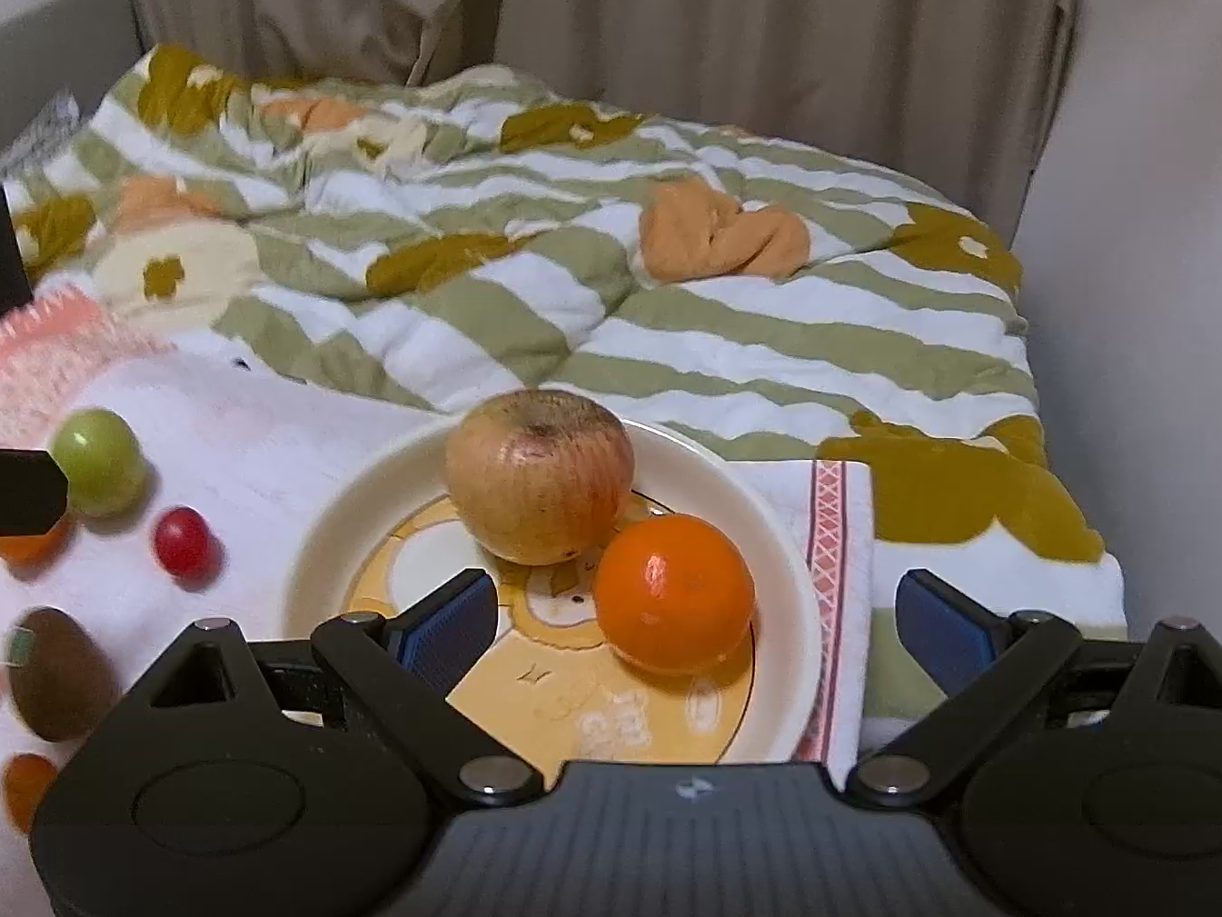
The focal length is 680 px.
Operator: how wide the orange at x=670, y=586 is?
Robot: 57 mm
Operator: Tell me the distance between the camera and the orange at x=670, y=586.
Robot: 227 mm
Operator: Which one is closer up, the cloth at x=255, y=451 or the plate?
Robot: the plate
